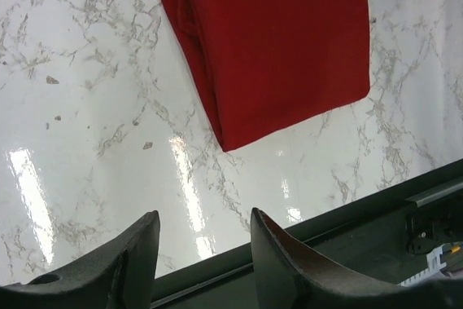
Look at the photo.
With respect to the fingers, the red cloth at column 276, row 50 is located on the right.
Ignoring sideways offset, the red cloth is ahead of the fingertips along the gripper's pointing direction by 254 mm.
